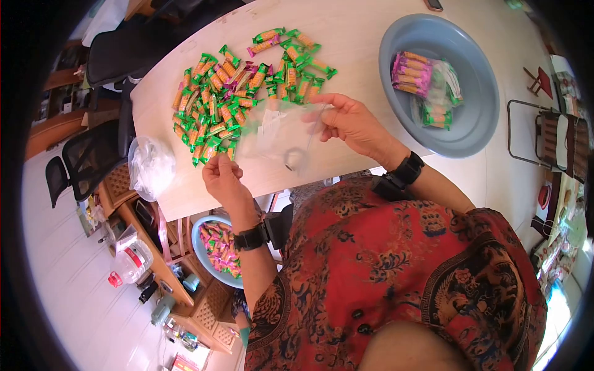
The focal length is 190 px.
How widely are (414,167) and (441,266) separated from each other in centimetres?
15.8

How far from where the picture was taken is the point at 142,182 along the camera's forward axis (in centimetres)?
46.8

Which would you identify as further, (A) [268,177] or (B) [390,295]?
(A) [268,177]

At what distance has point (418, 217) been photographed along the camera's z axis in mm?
210

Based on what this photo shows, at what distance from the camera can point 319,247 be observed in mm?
245

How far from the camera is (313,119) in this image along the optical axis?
28.3 centimetres

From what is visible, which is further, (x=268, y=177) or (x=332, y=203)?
(x=268, y=177)

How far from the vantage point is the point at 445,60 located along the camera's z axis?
310mm

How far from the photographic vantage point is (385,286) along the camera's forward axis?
0.578 ft

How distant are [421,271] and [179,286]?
1538mm

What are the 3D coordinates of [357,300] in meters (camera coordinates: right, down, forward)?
(0.048, 0.106, 0.170)

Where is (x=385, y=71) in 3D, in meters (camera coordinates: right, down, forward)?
(0.143, -0.242, 0.287)

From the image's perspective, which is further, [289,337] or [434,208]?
[434,208]

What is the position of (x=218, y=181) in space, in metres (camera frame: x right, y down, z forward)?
(-0.162, -0.027, 0.305)

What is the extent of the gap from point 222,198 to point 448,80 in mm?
565

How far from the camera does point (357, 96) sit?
42.2 cm

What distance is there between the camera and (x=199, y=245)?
88.1 cm

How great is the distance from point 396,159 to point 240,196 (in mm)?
260

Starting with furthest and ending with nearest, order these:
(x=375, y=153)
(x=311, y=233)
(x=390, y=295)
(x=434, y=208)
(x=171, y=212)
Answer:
(x=171, y=212), (x=311, y=233), (x=375, y=153), (x=434, y=208), (x=390, y=295)

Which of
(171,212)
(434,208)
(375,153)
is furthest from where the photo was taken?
(171,212)

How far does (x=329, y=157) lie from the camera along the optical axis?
1.636ft

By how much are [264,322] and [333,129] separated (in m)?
0.313

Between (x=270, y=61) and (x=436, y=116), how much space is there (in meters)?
0.436
